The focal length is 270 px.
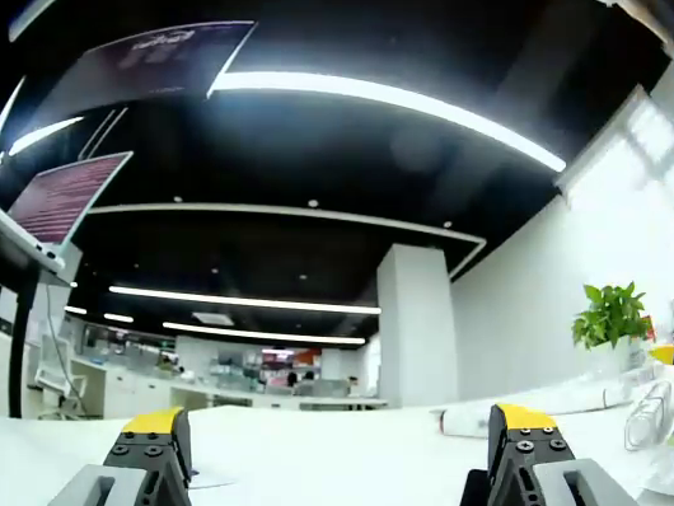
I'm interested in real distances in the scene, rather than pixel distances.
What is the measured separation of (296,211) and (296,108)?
44.32 inches

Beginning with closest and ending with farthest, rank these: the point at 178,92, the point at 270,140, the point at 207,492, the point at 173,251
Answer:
the point at 207,492
the point at 178,92
the point at 270,140
the point at 173,251

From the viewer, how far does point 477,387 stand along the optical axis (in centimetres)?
280.2

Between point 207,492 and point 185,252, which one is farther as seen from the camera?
point 185,252

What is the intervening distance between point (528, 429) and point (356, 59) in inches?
78.00

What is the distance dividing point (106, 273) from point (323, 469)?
5.33 meters

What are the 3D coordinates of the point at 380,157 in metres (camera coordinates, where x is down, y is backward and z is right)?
(-0.861, -2.280, 0.387)

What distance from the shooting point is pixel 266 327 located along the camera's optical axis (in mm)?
5006

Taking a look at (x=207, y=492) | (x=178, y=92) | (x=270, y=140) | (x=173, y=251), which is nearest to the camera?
(x=207, y=492)

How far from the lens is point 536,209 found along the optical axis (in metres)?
2.56

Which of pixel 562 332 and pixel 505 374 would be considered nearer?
pixel 562 332

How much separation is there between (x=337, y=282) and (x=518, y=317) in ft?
8.36

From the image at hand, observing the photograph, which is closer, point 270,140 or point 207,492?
point 207,492

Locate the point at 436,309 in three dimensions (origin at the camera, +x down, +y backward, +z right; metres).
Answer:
(0.599, -2.770, 1.098)

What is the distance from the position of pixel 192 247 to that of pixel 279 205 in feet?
4.61

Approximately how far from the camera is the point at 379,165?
7.749ft

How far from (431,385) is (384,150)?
2263 mm

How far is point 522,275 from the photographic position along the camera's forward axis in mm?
2547

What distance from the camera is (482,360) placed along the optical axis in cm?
287.2

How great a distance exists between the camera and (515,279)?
263.4cm

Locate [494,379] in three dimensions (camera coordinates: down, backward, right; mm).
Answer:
(1449, -2568, 1902)

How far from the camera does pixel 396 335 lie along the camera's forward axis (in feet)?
8.67

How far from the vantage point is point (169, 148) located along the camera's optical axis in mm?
2028
